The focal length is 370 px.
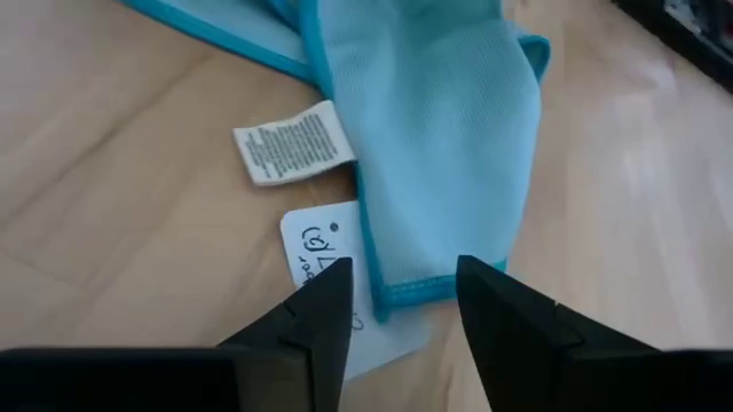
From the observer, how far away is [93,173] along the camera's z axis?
0.090m

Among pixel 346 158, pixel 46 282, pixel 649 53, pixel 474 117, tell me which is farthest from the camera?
pixel 649 53

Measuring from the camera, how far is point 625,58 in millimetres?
313

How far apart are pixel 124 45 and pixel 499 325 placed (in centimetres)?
12.9

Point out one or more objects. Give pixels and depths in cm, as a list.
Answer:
- tags (292, 141): 11.7 cm

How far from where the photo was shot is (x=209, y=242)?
9.5cm

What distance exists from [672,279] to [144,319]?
8.99 inches

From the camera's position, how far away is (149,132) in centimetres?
10.2

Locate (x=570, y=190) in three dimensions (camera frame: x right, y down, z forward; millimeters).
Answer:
(99, -9, 181)

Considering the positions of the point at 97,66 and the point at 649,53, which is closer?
the point at 97,66

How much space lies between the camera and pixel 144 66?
0.361 ft

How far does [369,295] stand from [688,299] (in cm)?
17.7

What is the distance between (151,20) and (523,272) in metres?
0.156

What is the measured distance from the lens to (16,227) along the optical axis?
0.079 m

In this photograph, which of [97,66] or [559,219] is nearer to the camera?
[97,66]

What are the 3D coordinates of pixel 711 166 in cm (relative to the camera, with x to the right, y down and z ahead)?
(26.5, -3.2, 28.4)

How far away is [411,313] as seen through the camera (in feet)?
0.367

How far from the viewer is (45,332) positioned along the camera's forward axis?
0.074 metres
